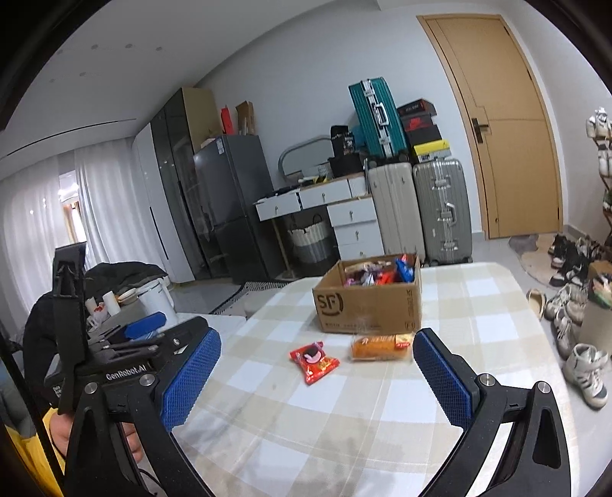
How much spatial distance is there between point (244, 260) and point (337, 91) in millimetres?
1867

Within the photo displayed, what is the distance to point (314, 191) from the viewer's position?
5.569 ft

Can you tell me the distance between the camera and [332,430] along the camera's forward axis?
0.258 meters

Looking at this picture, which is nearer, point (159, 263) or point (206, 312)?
point (206, 312)

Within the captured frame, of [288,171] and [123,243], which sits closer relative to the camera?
[288,171]

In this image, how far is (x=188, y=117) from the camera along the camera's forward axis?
190.1 cm

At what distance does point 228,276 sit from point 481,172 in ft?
9.103

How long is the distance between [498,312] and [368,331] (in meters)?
0.270

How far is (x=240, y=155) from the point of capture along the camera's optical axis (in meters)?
1.941

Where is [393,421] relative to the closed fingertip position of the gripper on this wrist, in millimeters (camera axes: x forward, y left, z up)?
(116, -99, -168)

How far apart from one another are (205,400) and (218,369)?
92 mm

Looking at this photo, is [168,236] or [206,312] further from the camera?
[168,236]

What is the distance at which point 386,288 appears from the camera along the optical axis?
37.4cm

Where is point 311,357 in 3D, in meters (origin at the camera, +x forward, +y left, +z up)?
(0.383, 0.007, -0.159)

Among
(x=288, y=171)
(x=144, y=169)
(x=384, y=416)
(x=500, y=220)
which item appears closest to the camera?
(x=384, y=416)

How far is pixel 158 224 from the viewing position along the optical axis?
8.997ft

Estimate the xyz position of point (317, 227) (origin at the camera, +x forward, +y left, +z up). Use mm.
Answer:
(1876, -13, 303)

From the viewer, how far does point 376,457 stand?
7.96 inches

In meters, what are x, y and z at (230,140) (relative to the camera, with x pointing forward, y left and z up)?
(1.818, 0.774, 1.135)

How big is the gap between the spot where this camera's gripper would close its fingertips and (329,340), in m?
0.348

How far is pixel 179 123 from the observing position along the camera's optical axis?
1949mm

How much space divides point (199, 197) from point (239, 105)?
1.121 m

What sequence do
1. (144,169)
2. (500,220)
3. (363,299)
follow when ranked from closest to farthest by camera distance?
(363,299)
(500,220)
(144,169)

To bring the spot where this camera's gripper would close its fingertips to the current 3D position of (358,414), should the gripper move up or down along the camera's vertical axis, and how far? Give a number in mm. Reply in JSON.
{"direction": "down", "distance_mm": 170}

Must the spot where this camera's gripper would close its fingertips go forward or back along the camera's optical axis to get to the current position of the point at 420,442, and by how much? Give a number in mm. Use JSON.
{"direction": "forward", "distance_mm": 71}

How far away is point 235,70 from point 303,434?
3162mm

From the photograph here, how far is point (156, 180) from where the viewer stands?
95.85 inches
